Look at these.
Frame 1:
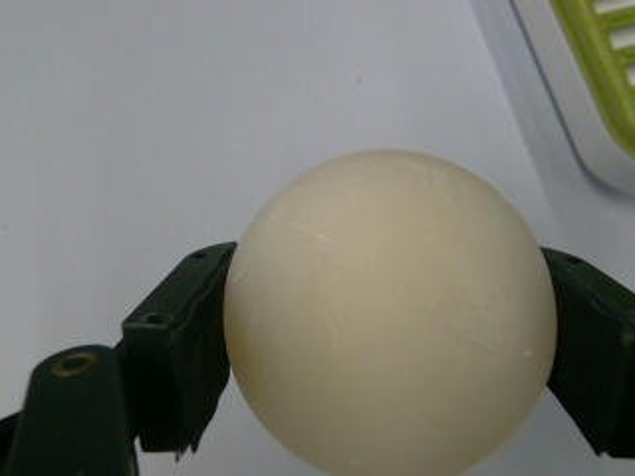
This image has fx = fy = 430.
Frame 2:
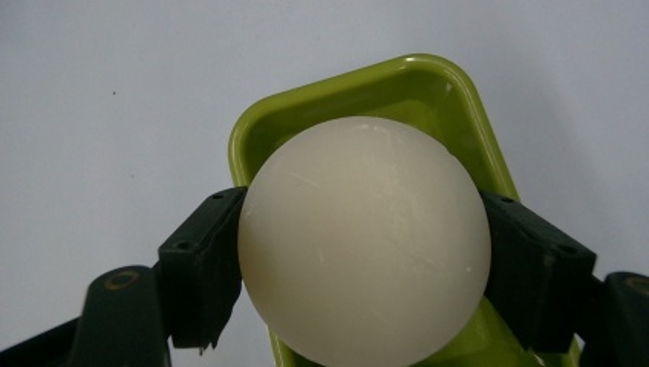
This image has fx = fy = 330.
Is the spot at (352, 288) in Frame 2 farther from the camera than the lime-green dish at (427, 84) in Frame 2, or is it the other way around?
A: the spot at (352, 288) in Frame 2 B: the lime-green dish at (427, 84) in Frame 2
B: the lime-green dish at (427, 84) in Frame 2
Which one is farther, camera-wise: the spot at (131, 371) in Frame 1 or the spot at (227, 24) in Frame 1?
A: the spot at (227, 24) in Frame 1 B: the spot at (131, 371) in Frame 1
A: the spot at (227, 24) in Frame 1
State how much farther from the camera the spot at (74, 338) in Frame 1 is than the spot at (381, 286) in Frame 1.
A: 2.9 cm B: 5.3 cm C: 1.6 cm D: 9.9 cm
D: 9.9 cm
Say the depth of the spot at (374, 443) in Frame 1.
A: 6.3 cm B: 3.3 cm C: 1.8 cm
A: 6.3 cm
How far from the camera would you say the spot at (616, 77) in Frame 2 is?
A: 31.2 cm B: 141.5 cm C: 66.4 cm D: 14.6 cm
D: 14.6 cm
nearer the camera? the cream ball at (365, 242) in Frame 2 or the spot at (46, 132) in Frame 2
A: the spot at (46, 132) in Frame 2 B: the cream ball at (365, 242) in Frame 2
B: the cream ball at (365, 242) in Frame 2
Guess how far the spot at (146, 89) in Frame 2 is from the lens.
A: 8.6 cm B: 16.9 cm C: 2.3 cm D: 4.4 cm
B: 16.9 cm
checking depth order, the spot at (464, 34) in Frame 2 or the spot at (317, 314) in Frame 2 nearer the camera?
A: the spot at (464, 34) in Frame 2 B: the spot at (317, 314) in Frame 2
B: the spot at (317, 314) in Frame 2
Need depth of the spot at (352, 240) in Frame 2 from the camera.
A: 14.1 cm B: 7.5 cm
B: 7.5 cm
